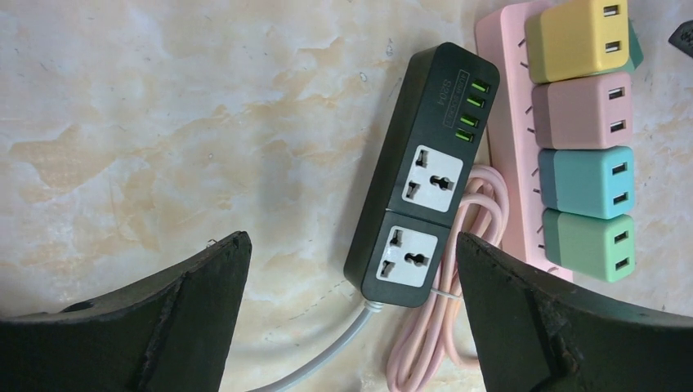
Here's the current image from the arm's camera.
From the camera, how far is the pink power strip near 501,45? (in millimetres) 216 mm
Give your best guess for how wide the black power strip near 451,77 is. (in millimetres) 56 mm
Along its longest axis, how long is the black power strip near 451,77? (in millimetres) 156 mm
